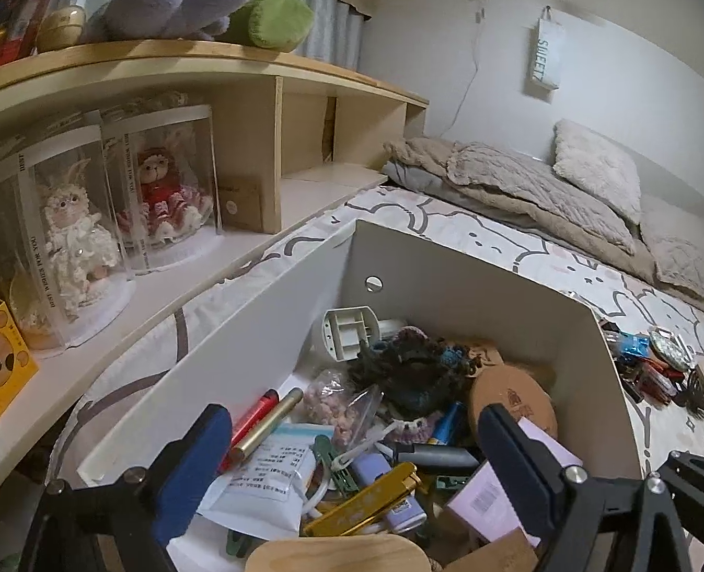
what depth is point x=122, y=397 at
Approx. 8.8 inches
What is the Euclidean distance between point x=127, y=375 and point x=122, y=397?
Approx. 1.0 inches
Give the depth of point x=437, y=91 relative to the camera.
Approx. 44.7 inches
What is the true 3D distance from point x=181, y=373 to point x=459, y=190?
Approx. 34.7 inches
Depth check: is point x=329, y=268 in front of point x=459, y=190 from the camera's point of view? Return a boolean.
True
